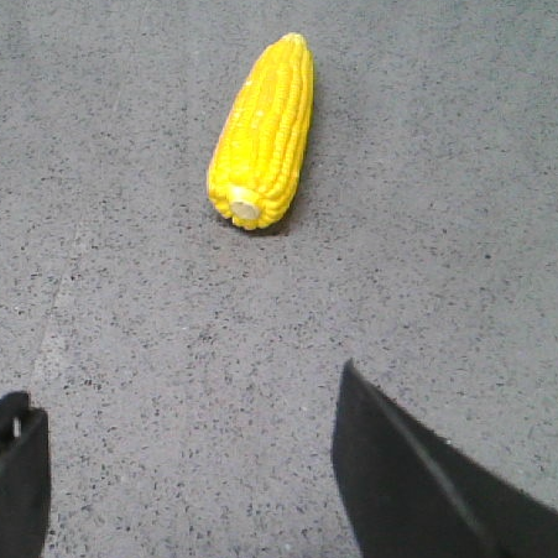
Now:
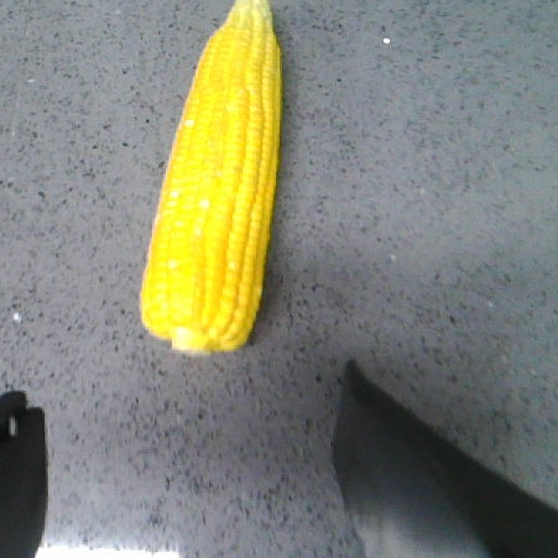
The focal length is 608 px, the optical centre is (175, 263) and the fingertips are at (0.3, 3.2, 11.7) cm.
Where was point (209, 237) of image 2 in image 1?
[262, 130]
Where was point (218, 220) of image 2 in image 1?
[269, 123]
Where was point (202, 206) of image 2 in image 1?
[257, 114]
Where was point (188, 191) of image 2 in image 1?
[247, 110]
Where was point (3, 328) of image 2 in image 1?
[94, 213]
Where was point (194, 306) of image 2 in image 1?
[250, 163]
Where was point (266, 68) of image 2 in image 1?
[304, 61]
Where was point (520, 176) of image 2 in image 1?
[491, 154]
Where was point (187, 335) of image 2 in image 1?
[242, 192]
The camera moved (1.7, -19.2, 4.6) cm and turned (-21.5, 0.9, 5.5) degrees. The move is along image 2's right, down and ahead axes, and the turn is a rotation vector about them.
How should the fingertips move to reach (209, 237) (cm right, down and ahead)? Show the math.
Same point in image 1: (262, 130)
Lens distortion: small
Corrected for the turn = (262, 130) rotated by (21.5, -0.9, -5.5) degrees = (239, -153)
Disparity in y = -153 - 237 = -390 px
Pixels from centre = -153 - 263 = -416 px
Depth = (focal length * move down - pixels from centre * move ahead) / disparity = (608 * (-19.2) - (-416) * 4.6) / (-390) = (-11673.6 - (-1913.6)) / (-390) = -9760 / (-390) = 25.0 cm
Right of the camera = (x - centre x) * depth / focal length = (209 - 175) * 25.0 / 608 = 1.4 cm
Down from the camera = (y - centre y) * depth / focal length = (237 - 263) * 25.0 / 608 = -1.1 cm
From the fingertips = (right, down, depth) - fingertips = (1.4, -1.1, 25.0) - (0.3, 3.2, 11.7) = (1.1, -4.3, 13.3) cm
Would the fingertips close on that exact spot? no
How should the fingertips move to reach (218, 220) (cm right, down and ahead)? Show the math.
Same point in image 1: (269, 123)
Lens distortion: small
Corrected for the turn = (269, 123) rotated by (21.5, -0.9, -5.5) degrees = (247, -164)
Disparity in y = -164 - 220 = -384 px
Pixels from centre = -164 - 263 = -427 px
Depth = (focal length * move down - pixels from centre * move ahead) / disparity = (608 * (-19.2) - (-427) * 4.6) / (-384) = (-11673.6 - (-1964.2)) / (-384) = -9709.4 / (-384) = 25.3 cm
Right of the camera = (x - centre x) * depth / focal length = (218 - 175) * 25.3 / 608 = 1.8 cm
Down from the camera = (y - centre y) * depth / focal length = (220 - 263) * 25.3 / 608 = -1.8 cm
From the fingertips = (right, down, depth) - fingertips = (1.8, -1.8, 25.3) - (0.3, 3.2, 11.7) = (1.5, -5.0, 13.6) cm
Would the fingertips close on that exact spot? no
